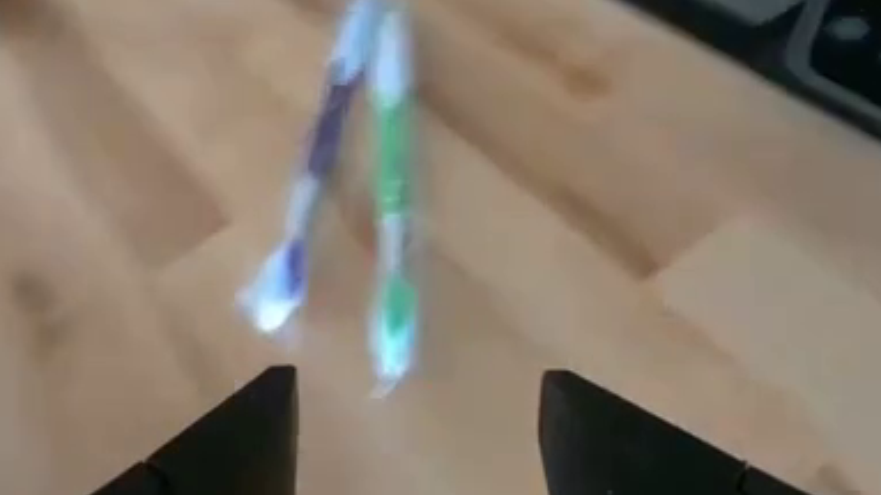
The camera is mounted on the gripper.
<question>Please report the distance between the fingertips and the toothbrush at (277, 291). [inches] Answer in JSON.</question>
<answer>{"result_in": 5.7}</answer>
